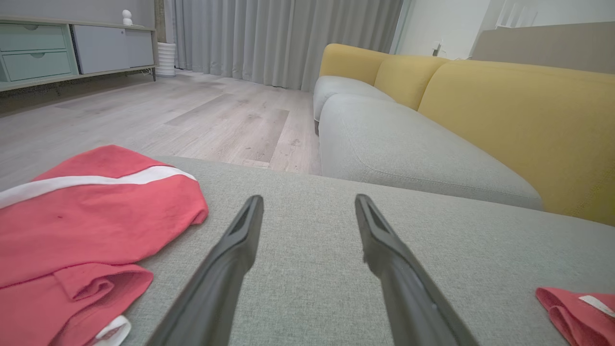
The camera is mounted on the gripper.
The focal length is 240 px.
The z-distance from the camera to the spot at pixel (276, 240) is 242 mm.
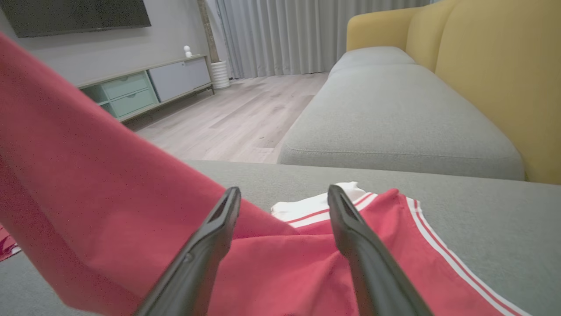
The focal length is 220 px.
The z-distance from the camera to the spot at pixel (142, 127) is 2110 mm.
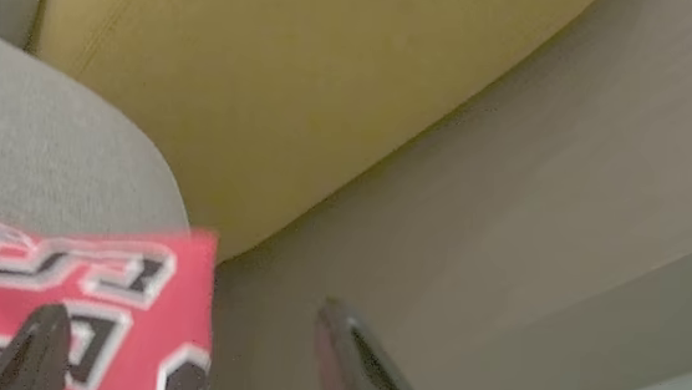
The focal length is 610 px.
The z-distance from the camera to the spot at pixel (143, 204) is 351 mm.
